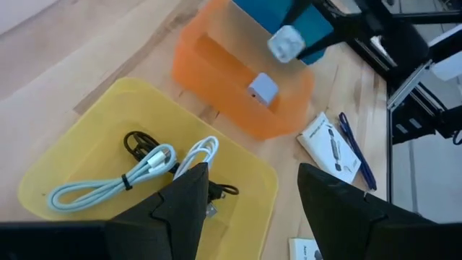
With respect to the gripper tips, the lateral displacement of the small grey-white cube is 4 centimetres to the right.
